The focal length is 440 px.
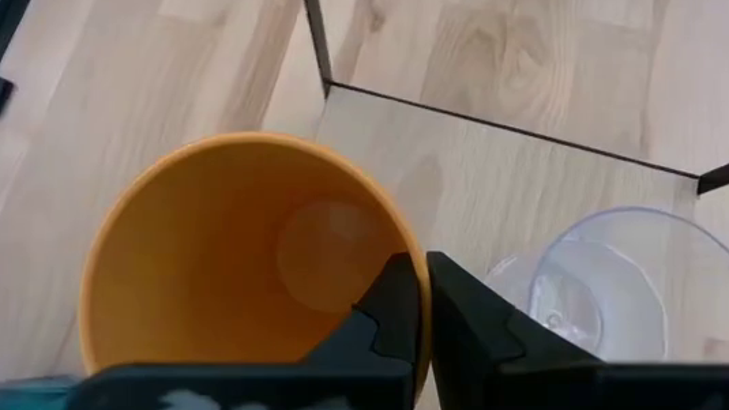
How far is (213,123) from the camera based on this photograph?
27.4 cm

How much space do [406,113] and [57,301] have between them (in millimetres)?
225

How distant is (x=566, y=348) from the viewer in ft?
0.202

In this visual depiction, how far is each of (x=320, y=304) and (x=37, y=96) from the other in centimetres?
25.3

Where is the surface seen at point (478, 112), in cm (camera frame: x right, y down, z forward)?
(7.1, -5.7, 26.8)

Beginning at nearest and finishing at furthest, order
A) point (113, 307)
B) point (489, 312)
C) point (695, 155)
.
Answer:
point (489, 312), point (113, 307), point (695, 155)

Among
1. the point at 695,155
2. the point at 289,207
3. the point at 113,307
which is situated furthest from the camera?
the point at 695,155

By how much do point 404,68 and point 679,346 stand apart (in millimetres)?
224

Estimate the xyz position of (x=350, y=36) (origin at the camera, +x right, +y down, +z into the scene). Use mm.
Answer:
(-9, -110, 283)

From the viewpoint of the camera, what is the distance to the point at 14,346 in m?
0.252

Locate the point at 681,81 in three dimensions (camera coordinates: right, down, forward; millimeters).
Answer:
(200, -78, 268)

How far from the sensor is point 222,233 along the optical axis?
0.132m

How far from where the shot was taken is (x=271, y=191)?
0.431ft

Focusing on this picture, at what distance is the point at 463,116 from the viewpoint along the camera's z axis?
261 millimetres

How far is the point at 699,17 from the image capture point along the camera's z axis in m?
0.277

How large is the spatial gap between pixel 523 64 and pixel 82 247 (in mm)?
291

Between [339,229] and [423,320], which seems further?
[339,229]

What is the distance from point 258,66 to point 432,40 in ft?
0.372

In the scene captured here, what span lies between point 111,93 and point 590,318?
0.997 feet

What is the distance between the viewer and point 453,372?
0.078 meters

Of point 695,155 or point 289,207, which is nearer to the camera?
point 289,207

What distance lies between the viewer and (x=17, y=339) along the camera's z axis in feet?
0.829

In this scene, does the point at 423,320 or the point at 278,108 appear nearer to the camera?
the point at 423,320
